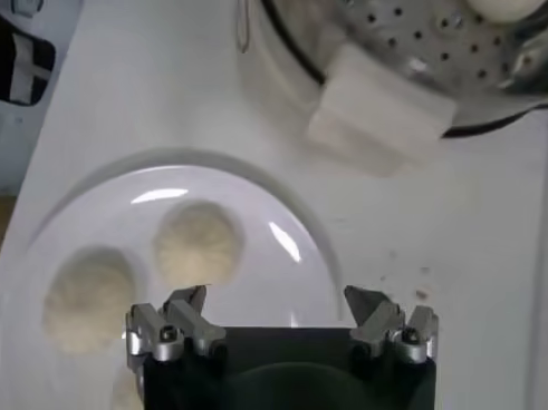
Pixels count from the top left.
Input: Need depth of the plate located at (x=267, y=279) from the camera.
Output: approximately 15 inches
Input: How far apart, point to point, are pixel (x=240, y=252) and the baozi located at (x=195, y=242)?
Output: approximately 2 inches
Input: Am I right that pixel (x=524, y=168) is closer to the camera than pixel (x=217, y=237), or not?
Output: no
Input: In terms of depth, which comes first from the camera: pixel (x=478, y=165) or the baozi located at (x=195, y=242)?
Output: the baozi located at (x=195, y=242)
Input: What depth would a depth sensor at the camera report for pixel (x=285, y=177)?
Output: approximately 16 inches
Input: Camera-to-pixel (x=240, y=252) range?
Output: approximately 15 inches
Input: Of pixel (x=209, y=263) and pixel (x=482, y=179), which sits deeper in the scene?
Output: pixel (x=482, y=179)
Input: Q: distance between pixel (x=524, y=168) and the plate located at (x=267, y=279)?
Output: approximately 14 inches
